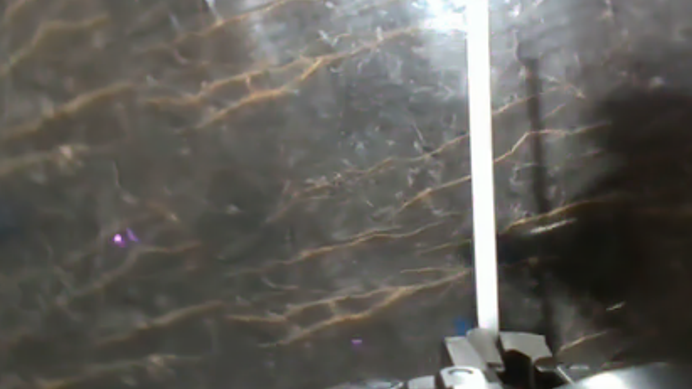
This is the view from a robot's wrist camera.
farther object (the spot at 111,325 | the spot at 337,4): the spot at 111,325
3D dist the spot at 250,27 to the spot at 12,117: 16.9 cm
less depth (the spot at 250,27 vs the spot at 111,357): the spot at 250,27
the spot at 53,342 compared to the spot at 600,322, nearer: the spot at 600,322
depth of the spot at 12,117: 48.9 cm
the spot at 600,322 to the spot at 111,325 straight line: 31.3 cm
